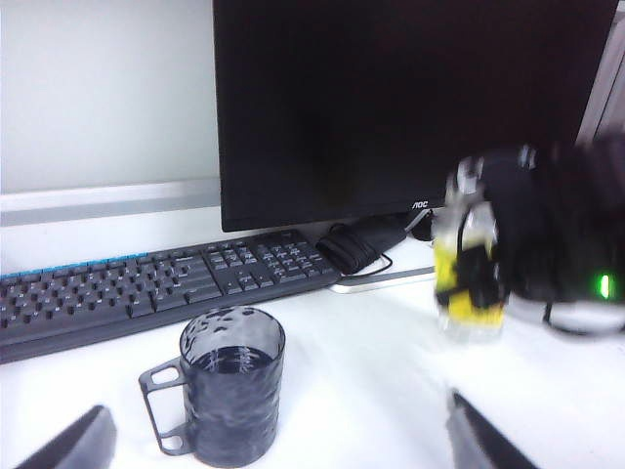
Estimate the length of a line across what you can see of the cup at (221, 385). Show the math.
True span ≈ 9.8 cm
Endpoints: (139, 378), (279, 391)
Apparent span = √((279 − 139)² + (391 − 378)²) = 141 px
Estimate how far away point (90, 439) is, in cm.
8.5
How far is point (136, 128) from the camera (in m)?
0.518
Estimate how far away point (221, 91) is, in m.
0.435
